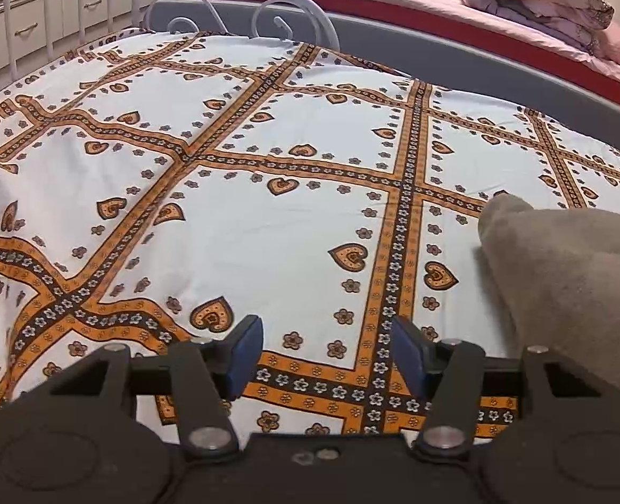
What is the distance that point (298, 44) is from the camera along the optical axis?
0.589 metres

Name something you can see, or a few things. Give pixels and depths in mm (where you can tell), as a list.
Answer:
- grey-brown fleece pants (614,295)
- patterned bedsheet (242,210): 291 mm
- low cabinet (26,15): 1146 mm

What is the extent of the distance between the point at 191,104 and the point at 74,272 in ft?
0.820

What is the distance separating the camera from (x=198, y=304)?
22.7cm

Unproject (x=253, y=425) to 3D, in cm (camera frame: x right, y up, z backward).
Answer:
(-2.8, -8.5, -17.9)

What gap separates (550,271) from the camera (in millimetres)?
199

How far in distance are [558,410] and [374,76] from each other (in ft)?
1.837

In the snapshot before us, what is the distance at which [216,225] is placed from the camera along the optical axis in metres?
0.275

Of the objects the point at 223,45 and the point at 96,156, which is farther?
the point at 223,45

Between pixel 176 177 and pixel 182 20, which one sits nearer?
pixel 176 177

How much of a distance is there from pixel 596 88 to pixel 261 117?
114.7cm

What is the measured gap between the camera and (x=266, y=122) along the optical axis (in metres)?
0.400

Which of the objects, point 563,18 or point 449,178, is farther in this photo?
point 563,18

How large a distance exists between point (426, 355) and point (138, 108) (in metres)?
0.408

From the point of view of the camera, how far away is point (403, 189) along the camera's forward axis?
1.076 feet

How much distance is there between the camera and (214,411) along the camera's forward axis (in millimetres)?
70

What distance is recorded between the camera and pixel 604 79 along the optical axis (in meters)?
0.902

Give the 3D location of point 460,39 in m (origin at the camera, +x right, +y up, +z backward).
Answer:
(0.433, 0.615, -0.972)
